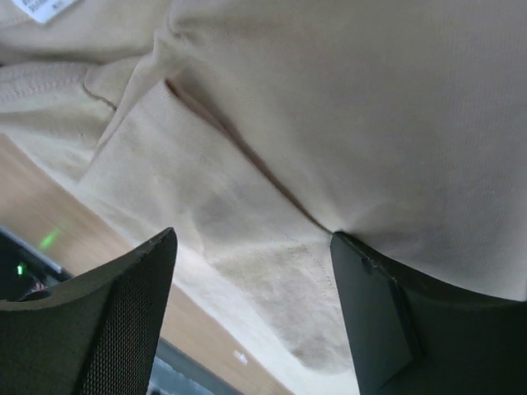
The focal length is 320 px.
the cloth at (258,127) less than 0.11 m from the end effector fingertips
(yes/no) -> yes
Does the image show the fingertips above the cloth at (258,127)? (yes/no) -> no
